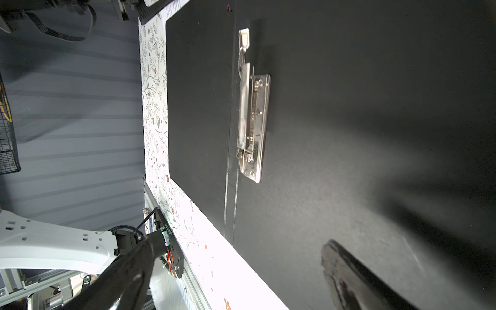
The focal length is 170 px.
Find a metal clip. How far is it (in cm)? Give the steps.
Position in the image: (255, 84)
Endpoints: (239, 105), (267, 105)
Span in pixels = 267 - 239 = 28 px
Physical span: about 2.9 cm
Depth = focal length * physical span / span in pixels = 170 * 2.9 / 28 = 17.6 cm
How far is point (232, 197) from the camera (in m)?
0.225
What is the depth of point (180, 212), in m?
0.393
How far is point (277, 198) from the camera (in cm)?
16.7
